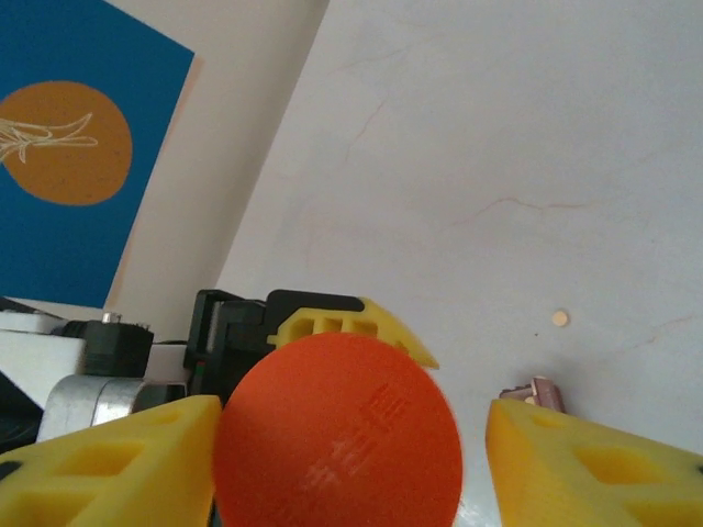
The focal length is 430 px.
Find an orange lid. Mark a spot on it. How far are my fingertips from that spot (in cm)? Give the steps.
Where the fingertips would meet: pixel (355, 417), depth ≈ 9.4 cm
Orange lid: pixel (337, 436), depth ≈ 8.2 cm
Forward = object depth - fingertip depth = 8.2 - 9.4 = -1.2 cm
Right of the fingertips ≈ -0.4 cm
Down from the fingertips ≈ -0.1 cm
Total distance = sqrt(forward^2 + right^2 + down^2) = sqrt((-1.2)^2 + (-0.4)^2 + (-0.1)^2) = 1.3 cm
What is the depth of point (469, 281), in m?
0.38
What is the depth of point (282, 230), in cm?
59.9
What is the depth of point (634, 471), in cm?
6.8
